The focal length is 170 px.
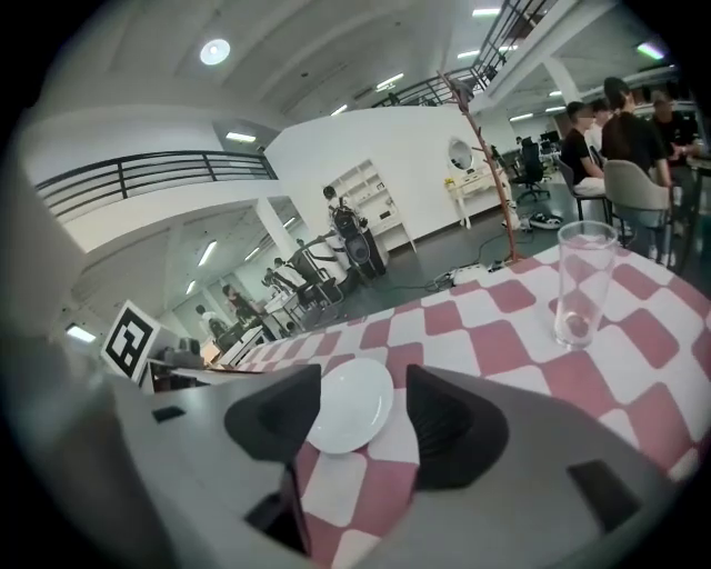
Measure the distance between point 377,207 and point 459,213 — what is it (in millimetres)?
1638

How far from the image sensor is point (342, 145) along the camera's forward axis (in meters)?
2.736

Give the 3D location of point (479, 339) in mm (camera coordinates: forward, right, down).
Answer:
(207, 169, 79)

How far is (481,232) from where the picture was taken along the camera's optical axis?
7.227 ft

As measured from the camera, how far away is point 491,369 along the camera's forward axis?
0.529 ft

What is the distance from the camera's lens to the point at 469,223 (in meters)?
2.549

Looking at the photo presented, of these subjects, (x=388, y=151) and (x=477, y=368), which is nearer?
(x=477, y=368)

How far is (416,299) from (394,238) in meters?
2.074

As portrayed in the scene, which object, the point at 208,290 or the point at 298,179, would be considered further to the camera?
the point at 208,290

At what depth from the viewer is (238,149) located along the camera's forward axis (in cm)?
371.7

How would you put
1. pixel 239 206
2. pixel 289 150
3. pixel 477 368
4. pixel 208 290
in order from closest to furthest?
pixel 477 368, pixel 239 206, pixel 289 150, pixel 208 290

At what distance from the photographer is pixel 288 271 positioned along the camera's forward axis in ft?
7.396

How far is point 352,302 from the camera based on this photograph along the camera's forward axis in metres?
2.513

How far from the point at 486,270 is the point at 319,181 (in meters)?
3.436

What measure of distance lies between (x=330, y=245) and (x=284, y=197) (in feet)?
5.789

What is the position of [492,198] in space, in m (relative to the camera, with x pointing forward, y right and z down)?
(2.551, 2.527, -1.668)

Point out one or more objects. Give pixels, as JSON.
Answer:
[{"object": "clear drinking glass", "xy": [584, 283]}]

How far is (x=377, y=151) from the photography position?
2692mm
